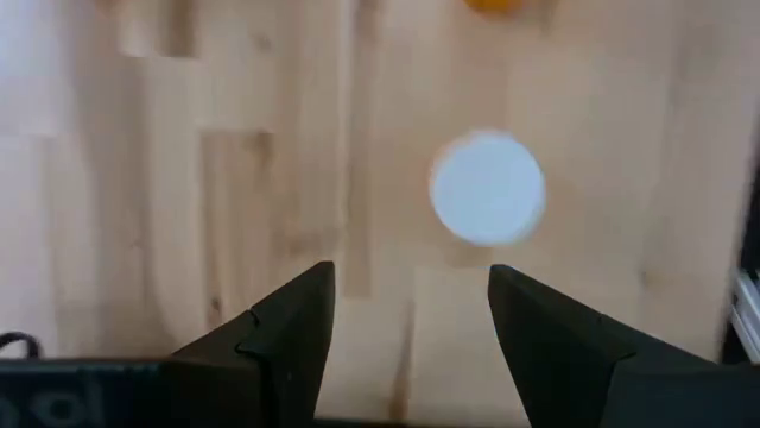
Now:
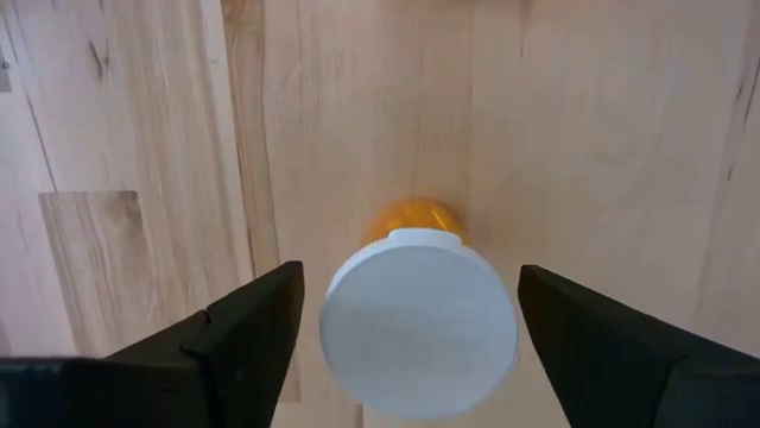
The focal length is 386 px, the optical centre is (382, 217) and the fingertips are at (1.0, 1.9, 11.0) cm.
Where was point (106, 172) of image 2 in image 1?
[251, 119]
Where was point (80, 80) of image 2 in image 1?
[246, 53]
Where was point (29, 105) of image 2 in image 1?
[208, 69]
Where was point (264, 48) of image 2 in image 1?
[375, 42]
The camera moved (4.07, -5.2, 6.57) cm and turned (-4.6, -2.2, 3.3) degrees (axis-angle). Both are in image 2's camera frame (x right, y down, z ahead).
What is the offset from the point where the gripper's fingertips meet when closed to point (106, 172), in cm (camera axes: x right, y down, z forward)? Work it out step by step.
Match in image 1: (251, 119)
Lens distortion: small
Without the rotation = (251, 119) rotated by (4.6, 2.2, -3.3) degrees = (258, 94)
Disparity in x = 258 − 106 = 152 px
Pixels from centre = 258 − 382 = -124 px
Depth = (focal length × move right − pixels from centre × move ahead) ÷ disparity = (386 × 4.07 − (-124) × 6.57) ÷ 152 = (1571.02 − (-814.68)) ÷ 152 = 2385.7 ÷ 152 = 15.7 cm
Right of the camera ≈ -11.4 cm
Down from the camera ≈ -1.8 cm
From the fingertips = (right, down, depth) − fingertips = (-11.4, -1.8, 15.7) − (1.0, 1.9, 11.0) = (-12.4, -3.7, 4.7) cm
Between the fingers? no
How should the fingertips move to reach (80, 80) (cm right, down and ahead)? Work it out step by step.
Match in image 1: (246, 53)
Lens distortion: small
Without the rotation = (246, 53) rotated by (4.6, 2.2, -3.3) degrees = (247, 26)
Disparity in x = 247 − 80 = 167 px
Pixels from centre = 247 − 382 = -135 px
Depth = (focal length × move right − pixels from centre × move ahead) ÷ disparity = (386 × 4.07 − (-135) × 6.57) ÷ 167 = (1571.02 − (-886.95)) ÷ 167 = 2457.97 ÷ 167 = 14.7 cm
Right of the camera ≈ -11.7 cm
Down from the camera ≈ -5.3 cm
From the fingertips = (right, down, depth) − fingertips = (-11.7, -5.3, 14.7) − (1.0, 1.9, 11.0) = (-12.7, -7.2, 3.7) cm
Between the fingers? no
